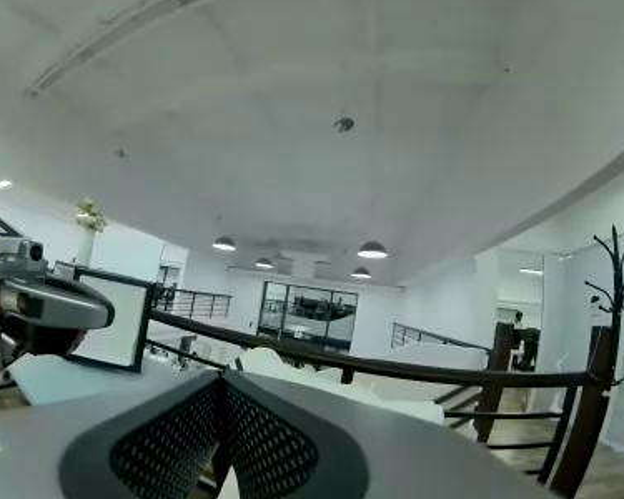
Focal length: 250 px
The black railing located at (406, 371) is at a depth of one hundred thirty-nine centimetres.
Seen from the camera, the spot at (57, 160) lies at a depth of two hundred seventy-nine centimetres.
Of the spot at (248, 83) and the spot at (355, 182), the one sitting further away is the spot at (355, 182).
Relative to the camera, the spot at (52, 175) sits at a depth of two hundred eighty-five centimetres.
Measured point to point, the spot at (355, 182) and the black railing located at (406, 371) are four hundred nine centimetres apart.
